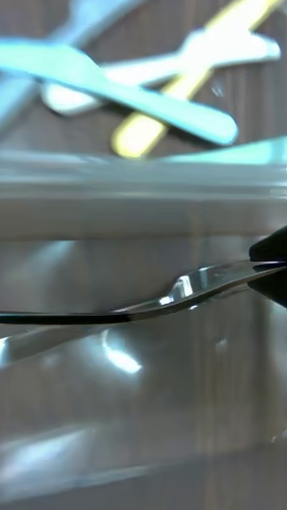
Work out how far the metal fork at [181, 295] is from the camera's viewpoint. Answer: 22.9 cm
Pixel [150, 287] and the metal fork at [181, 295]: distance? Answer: 2.3 cm
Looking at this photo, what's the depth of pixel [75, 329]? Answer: 21.3 cm
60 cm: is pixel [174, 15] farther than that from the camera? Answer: No
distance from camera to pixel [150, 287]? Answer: 22.5 cm
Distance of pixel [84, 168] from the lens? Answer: 21.5 cm
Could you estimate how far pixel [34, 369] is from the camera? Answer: 20.7 cm
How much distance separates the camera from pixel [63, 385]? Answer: 21.0 cm
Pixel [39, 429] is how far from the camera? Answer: 20.5 cm
